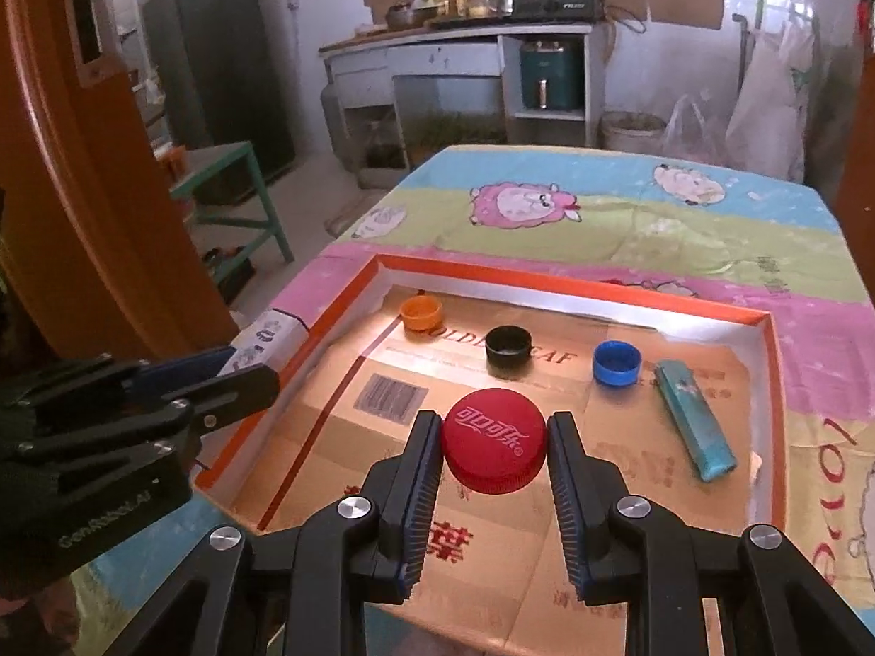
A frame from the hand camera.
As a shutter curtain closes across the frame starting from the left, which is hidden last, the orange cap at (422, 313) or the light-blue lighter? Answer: The light-blue lighter.
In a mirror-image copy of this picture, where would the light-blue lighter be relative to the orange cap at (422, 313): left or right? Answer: Left.
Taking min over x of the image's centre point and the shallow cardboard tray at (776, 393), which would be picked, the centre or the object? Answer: The centre.
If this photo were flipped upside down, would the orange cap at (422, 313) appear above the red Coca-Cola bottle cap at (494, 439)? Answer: No.
